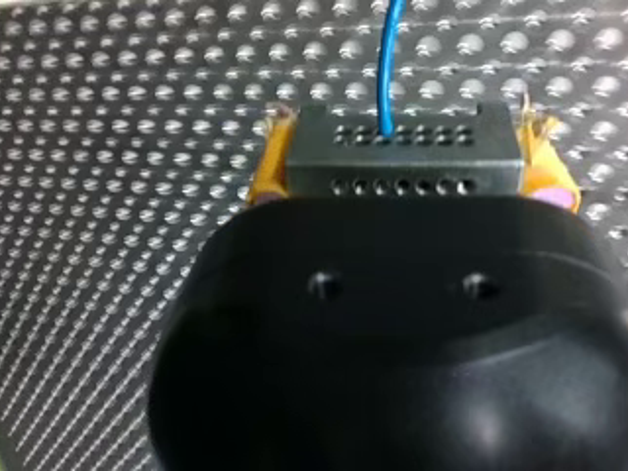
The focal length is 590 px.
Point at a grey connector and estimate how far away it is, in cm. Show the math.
Location: (450, 156)
Opposite edges: (289, 149), (521, 149)
Size in pixels = 521 - 289 = 232 px
Real size ≈ 4.1 cm
Depth = focal length · real size / size in pixels = 590 · 4.1 / 232 = 10.4 cm
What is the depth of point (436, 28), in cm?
27.6
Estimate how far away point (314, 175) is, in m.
0.103
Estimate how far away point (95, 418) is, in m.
0.491
